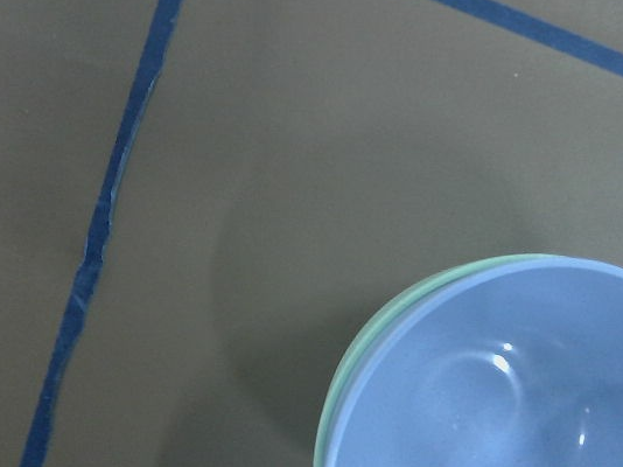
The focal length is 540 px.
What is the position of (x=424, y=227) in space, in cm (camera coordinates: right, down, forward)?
(5.1, -0.3, 24.5)

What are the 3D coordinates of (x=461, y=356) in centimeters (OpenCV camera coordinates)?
(6.4, 5.2, 22.8)

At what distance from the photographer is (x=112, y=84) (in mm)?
233

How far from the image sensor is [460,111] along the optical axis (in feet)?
0.802

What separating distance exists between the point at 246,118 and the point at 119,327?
0.106 m

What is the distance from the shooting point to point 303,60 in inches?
9.37

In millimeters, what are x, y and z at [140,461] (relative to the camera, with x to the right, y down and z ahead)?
(-76, 102, 241)

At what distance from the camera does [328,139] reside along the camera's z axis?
0.241 meters

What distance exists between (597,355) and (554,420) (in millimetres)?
36

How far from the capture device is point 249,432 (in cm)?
24.4

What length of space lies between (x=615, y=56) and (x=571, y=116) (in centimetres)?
3.5

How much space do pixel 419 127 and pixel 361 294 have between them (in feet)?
0.261

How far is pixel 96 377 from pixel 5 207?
82 millimetres

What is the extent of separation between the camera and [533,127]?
0.812 feet

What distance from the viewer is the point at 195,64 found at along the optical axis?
23.4 centimetres

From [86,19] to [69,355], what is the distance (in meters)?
0.143

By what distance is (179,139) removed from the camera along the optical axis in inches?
9.27

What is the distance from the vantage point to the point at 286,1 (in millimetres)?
236
